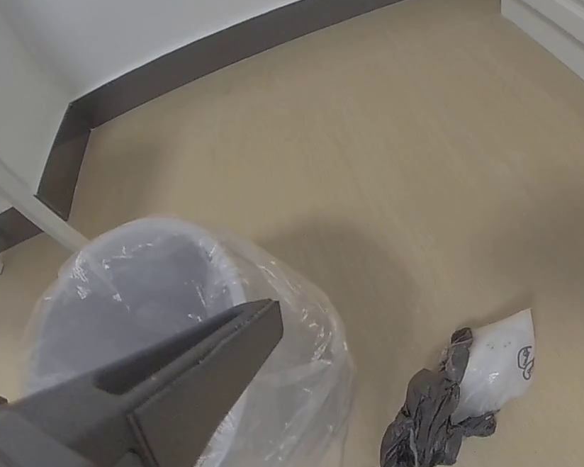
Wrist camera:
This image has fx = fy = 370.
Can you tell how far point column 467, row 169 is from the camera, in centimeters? 50.4 cm
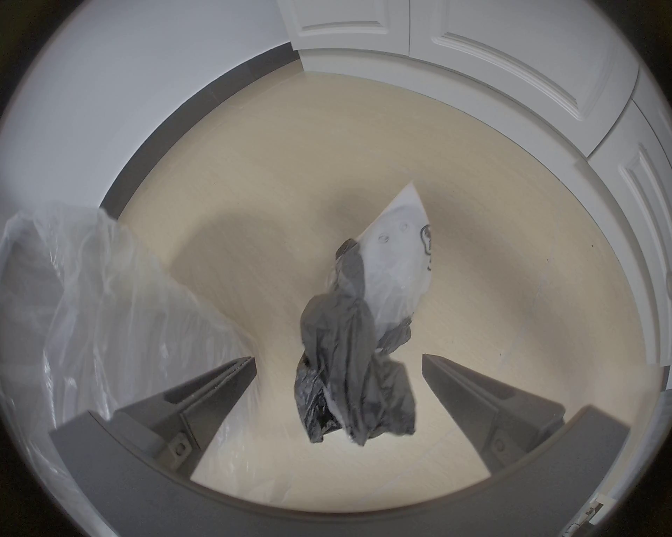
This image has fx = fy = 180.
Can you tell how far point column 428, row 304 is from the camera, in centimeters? 18.4 cm
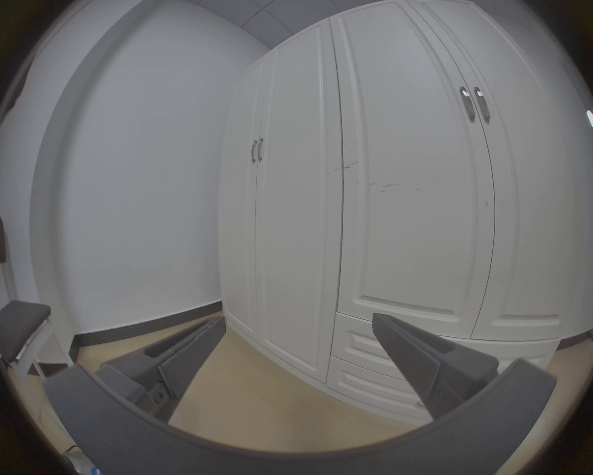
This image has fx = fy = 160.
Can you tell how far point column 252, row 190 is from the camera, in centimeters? 70.4 cm
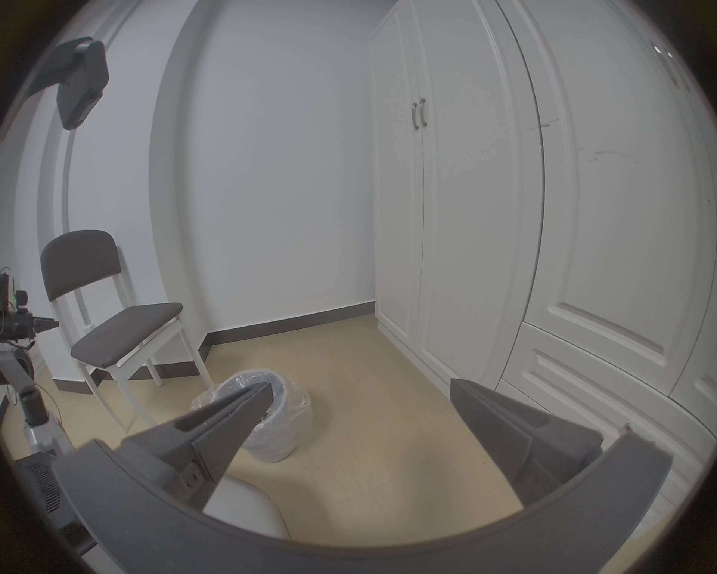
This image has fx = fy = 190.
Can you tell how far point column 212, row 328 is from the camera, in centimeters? 100.1 cm
